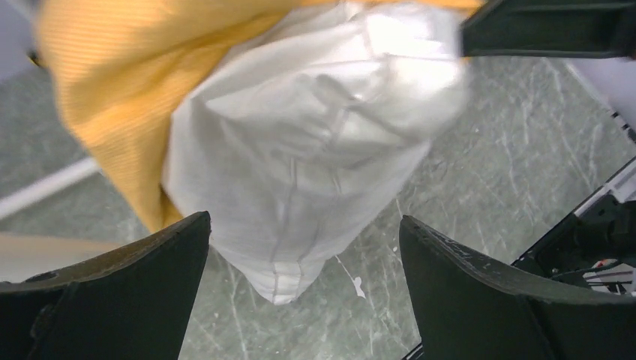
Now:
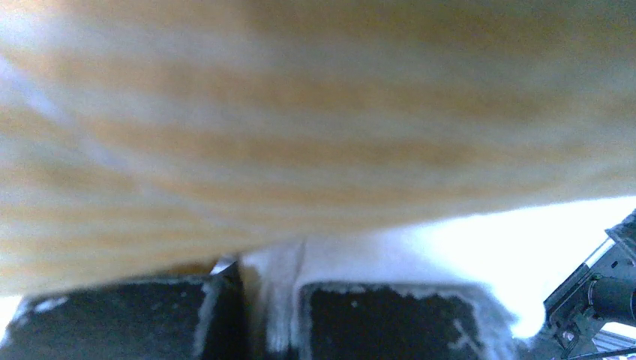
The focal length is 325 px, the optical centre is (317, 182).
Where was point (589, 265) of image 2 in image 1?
[577, 214]
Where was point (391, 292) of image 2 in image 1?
on the gripper
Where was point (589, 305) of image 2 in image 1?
[577, 246]
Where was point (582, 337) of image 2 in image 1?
[570, 273]
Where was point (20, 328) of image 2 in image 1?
on the gripper
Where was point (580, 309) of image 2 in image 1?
[567, 250]
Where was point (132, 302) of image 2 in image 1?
on the gripper
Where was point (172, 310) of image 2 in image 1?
on the gripper
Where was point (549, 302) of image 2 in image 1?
[538, 243]
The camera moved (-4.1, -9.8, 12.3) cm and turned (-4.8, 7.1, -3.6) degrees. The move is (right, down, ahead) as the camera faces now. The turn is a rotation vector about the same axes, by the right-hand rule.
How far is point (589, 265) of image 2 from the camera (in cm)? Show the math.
Match in image 1: (577, 214)
Lens distortion: small
Corrected for the turn = (577, 214) rotated by (4.8, -7.1, 3.6) degrees = (514, 199)
Shift in x = 514 - 589 = -75 px
Pixels from centre = 514 - 317 = 197 px
Depth = (focal length * move right - pixels from centre * move ahead) / shift = (325 * (-4.1) - 197 * 12.3) / (-75) = (-1332.5 - 2423.1) / (-75) = -3755.6 / (-75) = 50.1 cm
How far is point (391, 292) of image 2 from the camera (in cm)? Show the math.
Match in image 1: it moves with the camera, so can't triangulate
Depth by eye: about 3.4 cm
